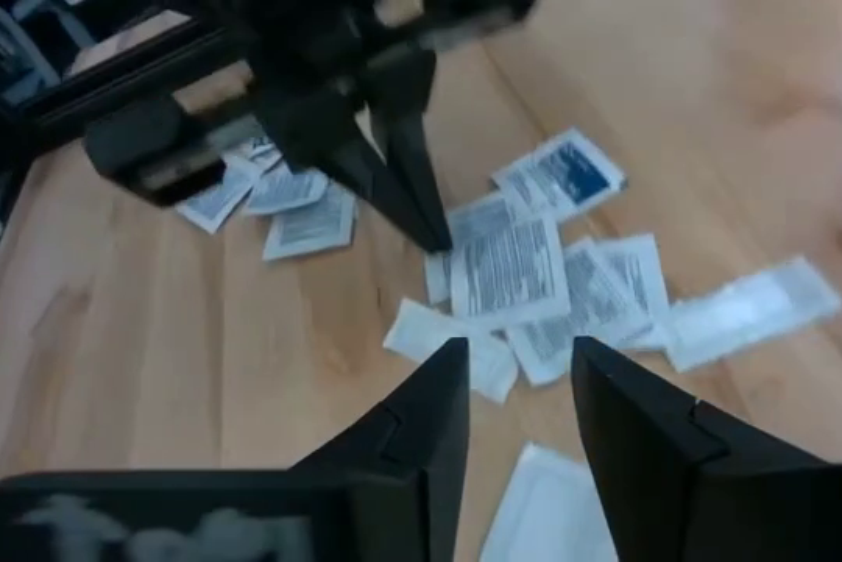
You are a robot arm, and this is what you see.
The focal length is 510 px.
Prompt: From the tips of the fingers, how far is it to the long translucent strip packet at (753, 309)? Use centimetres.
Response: 11.1 cm

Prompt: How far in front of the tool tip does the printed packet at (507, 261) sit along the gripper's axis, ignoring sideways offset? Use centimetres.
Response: 11.5 cm

